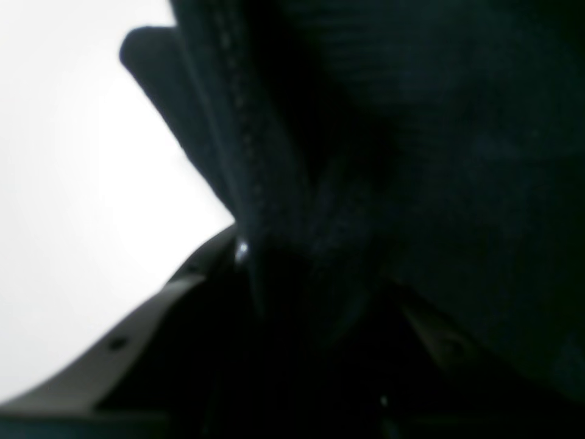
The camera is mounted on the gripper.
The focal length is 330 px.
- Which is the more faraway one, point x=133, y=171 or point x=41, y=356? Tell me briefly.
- Point x=41, y=356.
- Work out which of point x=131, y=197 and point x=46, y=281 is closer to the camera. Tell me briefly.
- Point x=131, y=197 is closer to the camera.
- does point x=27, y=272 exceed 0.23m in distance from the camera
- no
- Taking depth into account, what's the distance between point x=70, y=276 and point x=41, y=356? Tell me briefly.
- Approximately 0.055m.
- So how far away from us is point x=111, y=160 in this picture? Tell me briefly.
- About 0.133m from the camera.
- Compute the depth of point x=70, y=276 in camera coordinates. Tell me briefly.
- Somewhere near 0.152m.
